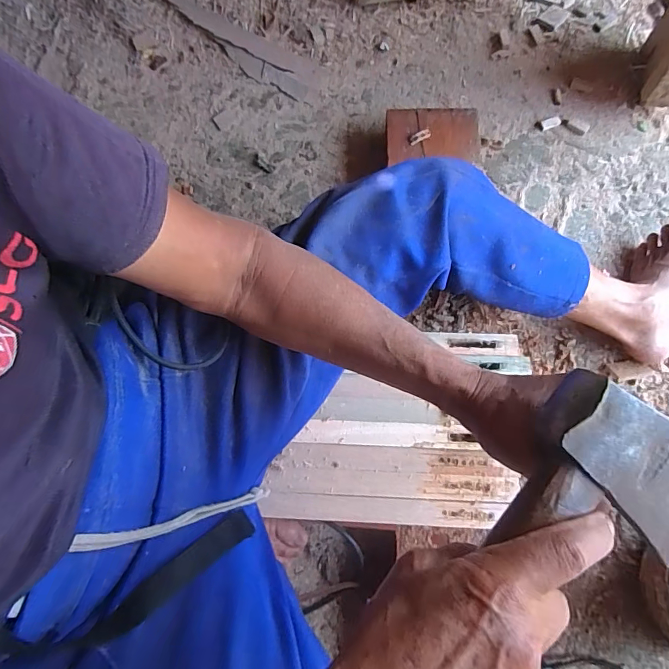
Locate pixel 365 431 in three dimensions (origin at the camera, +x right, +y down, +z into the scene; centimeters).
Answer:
(3.9, 11.8, 53.5)

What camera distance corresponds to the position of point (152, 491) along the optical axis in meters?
0.356

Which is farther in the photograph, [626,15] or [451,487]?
[626,15]

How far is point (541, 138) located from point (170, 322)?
696 millimetres

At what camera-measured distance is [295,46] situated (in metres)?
0.801

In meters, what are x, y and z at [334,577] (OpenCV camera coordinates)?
(0.001, 0.341, 0.629)

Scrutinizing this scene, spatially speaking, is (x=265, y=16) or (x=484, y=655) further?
(x=265, y=16)

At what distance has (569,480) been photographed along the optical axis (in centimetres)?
22.7

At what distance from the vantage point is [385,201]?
43.9 cm

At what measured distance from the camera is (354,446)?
0.532 meters

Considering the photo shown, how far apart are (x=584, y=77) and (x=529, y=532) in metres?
0.834

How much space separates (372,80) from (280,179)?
0.854 ft

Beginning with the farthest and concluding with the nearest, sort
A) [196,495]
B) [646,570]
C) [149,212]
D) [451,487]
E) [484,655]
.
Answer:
[646,570], [451,487], [196,495], [149,212], [484,655]

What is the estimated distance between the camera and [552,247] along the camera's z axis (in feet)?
1.717

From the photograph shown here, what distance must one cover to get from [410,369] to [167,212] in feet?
0.671

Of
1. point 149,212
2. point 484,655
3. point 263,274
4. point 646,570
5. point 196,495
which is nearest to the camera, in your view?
point 484,655

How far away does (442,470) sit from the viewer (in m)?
0.518

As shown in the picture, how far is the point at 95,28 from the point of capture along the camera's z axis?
83.7cm

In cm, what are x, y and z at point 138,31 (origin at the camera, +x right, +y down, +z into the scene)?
(-37.3, -58.0, 82.0)

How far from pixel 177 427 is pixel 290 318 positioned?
0.141m

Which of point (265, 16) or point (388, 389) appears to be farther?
point (265, 16)

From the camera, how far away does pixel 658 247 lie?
2.178 ft

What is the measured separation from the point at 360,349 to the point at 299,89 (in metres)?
0.651
